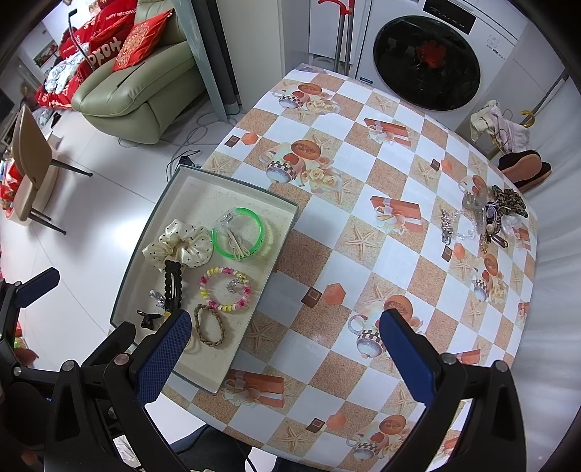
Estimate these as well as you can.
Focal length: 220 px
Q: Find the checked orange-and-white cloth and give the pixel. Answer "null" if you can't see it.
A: x=381, y=254
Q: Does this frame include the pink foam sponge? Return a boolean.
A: False
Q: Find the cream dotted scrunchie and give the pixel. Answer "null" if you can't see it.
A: x=182, y=247
